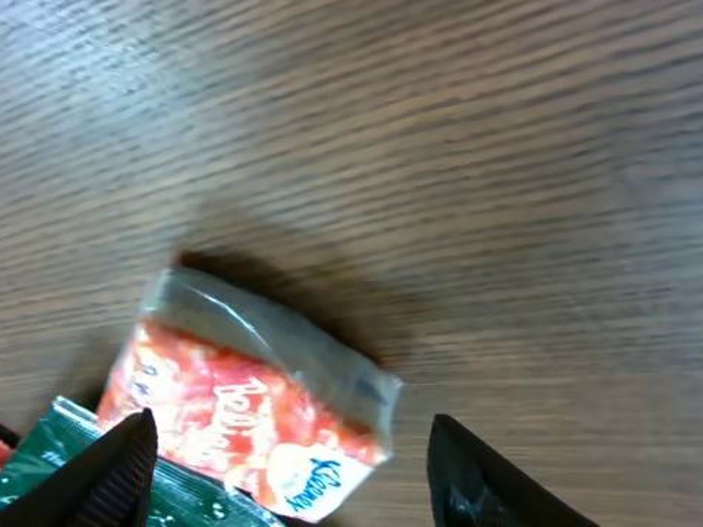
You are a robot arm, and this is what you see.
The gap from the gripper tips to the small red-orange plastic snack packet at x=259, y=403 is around 2.1 centimeters.
